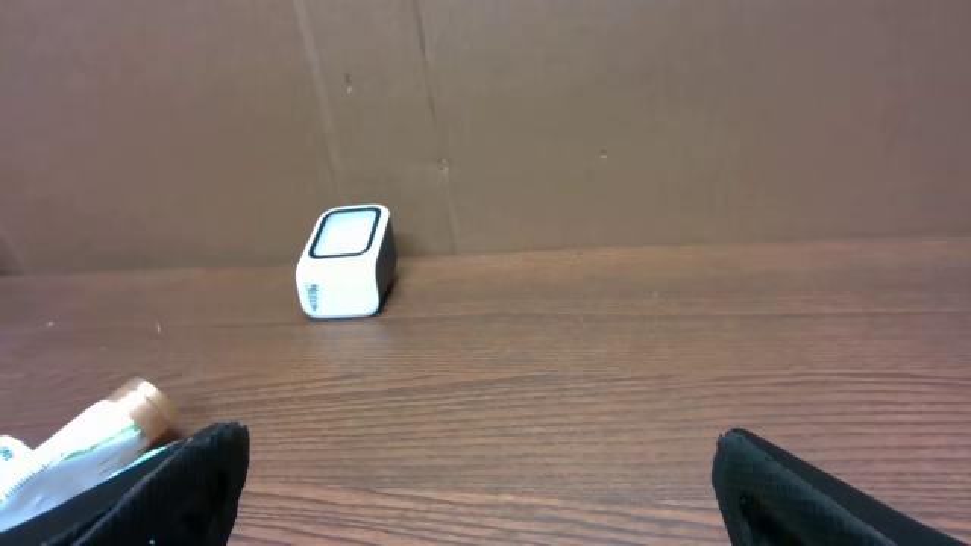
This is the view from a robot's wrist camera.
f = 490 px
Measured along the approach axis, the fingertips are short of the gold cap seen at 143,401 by 0.21 m.
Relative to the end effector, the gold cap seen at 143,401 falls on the left.
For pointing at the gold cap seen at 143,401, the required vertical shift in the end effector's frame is down.
